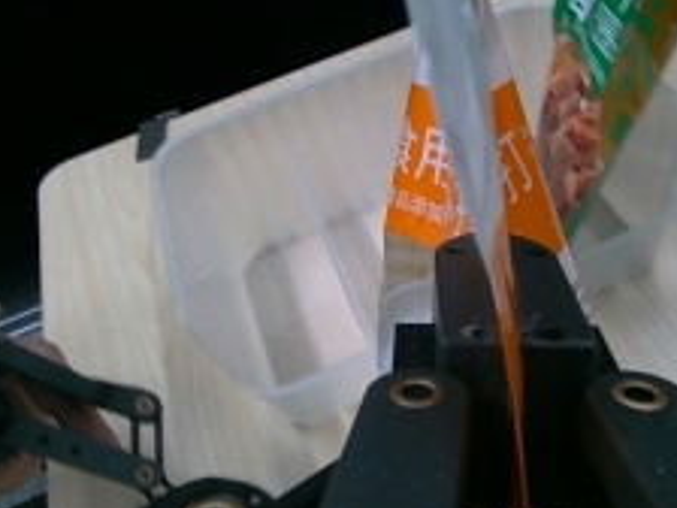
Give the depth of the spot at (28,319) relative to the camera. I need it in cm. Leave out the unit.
129.0
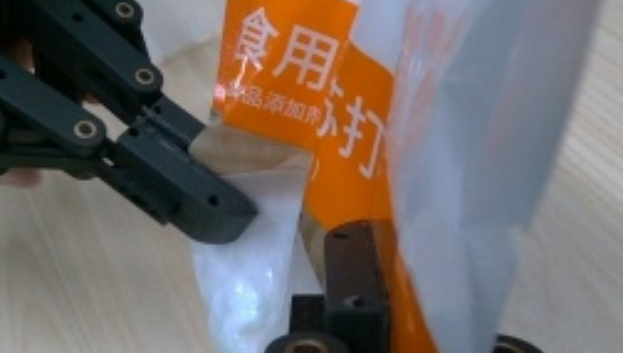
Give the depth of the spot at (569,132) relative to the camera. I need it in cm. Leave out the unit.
23.5
